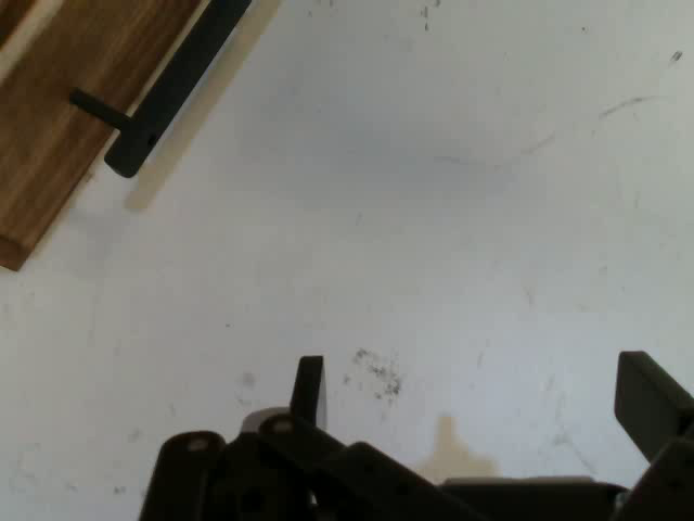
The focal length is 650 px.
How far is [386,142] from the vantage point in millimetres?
437

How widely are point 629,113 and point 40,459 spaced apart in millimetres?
426

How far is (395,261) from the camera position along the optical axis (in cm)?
41.4

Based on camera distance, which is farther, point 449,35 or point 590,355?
point 449,35

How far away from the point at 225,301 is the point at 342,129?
13.9cm

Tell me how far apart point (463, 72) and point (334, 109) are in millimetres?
91

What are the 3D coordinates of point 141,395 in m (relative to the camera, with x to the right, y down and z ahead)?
(-0.126, 0.083, 0.405)

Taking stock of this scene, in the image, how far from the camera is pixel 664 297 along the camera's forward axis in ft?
1.293

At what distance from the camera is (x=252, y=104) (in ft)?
1.490

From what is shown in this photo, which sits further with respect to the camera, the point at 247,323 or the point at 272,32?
the point at 272,32

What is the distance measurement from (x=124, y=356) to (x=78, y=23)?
19.7 cm

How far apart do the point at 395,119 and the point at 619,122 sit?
0.144 metres

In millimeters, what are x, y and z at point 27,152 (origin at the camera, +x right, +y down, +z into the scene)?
(-182, -61, 376)

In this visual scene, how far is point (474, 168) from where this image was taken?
1.399ft

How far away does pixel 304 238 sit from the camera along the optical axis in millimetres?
424

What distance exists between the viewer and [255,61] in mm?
462

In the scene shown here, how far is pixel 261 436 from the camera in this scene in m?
0.123

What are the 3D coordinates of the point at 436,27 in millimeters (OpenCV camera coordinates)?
(61, -161, 456)

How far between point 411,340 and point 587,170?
156mm

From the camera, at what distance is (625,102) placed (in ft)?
1.408

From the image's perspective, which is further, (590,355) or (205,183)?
(205,183)
